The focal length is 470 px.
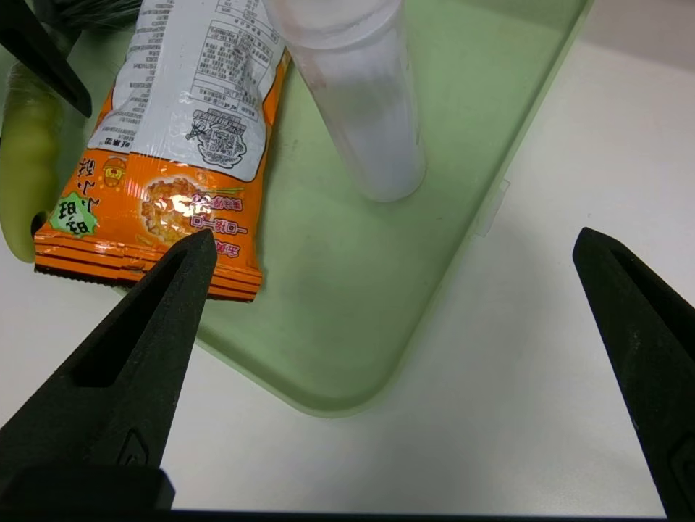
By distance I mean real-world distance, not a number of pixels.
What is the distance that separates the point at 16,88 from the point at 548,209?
0.290 m

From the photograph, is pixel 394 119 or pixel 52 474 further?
pixel 394 119

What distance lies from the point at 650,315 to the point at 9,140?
30.0cm

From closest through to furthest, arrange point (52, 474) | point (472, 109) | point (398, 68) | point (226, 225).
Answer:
1. point (52, 474)
2. point (398, 68)
3. point (226, 225)
4. point (472, 109)

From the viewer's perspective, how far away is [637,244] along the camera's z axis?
0.672 feet

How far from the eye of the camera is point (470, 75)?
242mm

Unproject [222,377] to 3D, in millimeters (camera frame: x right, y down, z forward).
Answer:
(-61, 57, 231)

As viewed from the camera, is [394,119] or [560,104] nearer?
[394,119]

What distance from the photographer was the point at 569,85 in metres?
0.232

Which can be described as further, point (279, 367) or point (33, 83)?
point (33, 83)

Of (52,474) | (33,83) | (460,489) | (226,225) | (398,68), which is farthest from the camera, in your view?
(33,83)

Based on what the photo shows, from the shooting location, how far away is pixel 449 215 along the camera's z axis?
0.737ft

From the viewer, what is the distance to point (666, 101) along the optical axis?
21.9 cm

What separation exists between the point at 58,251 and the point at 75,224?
0.019 metres

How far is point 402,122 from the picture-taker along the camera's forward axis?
0.170m

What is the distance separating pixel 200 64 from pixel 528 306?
0.606ft

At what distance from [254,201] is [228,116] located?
0.134 ft

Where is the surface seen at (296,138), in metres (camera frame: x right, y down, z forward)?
(-0.028, -0.066, 0.255)

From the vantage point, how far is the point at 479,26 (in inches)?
9.79

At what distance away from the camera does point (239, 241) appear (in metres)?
0.220

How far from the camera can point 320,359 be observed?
0.220 meters

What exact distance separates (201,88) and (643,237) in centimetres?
20.9

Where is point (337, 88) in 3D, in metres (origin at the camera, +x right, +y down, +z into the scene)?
(-0.003, -0.053, 0.144)
